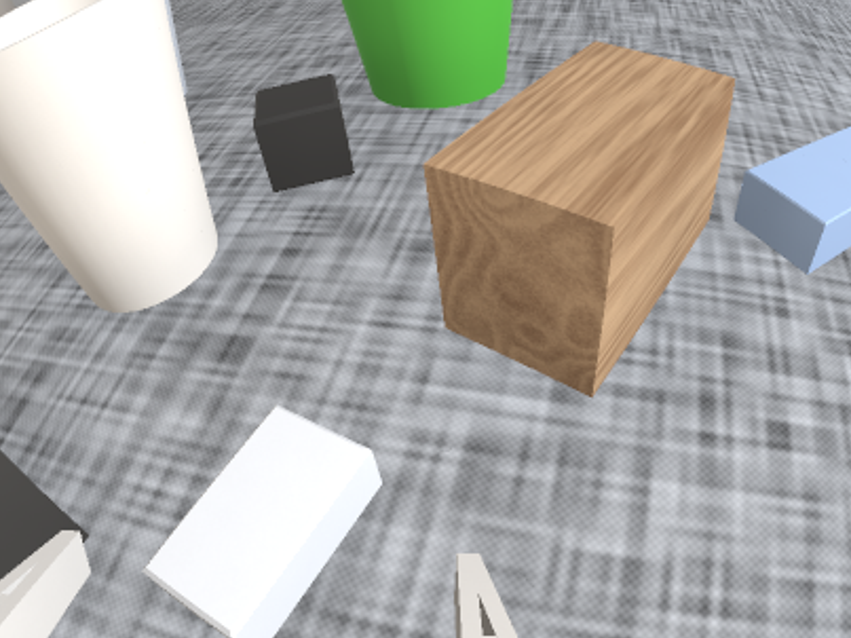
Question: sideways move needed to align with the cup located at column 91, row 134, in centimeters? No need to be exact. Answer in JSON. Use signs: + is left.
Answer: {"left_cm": 5}

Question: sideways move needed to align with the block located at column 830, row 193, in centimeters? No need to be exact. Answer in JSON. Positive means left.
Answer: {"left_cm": -15}

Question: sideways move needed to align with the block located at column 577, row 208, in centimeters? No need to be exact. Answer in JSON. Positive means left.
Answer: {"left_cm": -6}

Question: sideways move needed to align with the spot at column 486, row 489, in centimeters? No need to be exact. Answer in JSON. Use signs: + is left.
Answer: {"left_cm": -4}

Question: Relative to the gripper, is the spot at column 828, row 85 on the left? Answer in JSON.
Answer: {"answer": false}

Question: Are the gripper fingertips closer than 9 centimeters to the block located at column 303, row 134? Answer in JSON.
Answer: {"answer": false}

